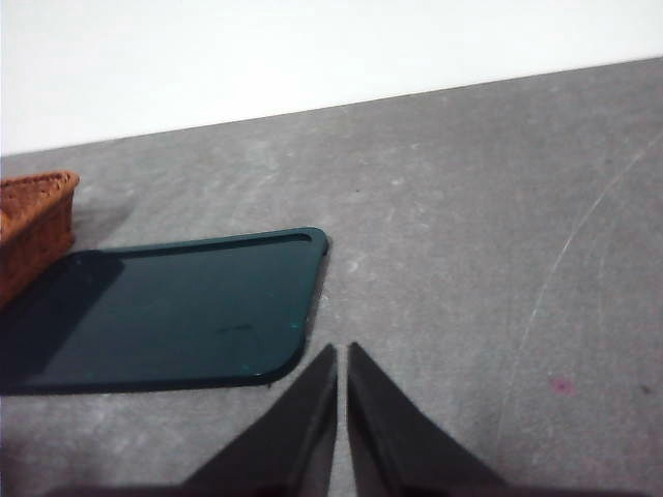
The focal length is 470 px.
1. can u tell if the wicker basket located at (24,245) is left or right of gripper
Confirmed: left.
2. How much farther forward along the tool axis is the wicker basket located at (24,245) than the fingertips?
Close to 28.3 cm.
